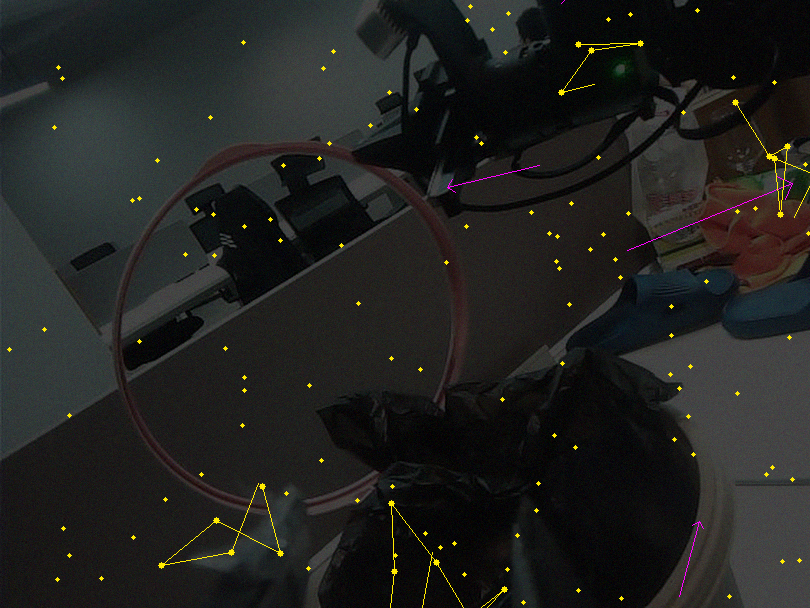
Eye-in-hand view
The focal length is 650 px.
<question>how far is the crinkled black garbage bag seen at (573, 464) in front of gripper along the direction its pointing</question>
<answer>~16.0 cm</answer>
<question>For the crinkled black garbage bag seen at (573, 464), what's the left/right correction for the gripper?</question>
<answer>5.6 cm to the right</answer>
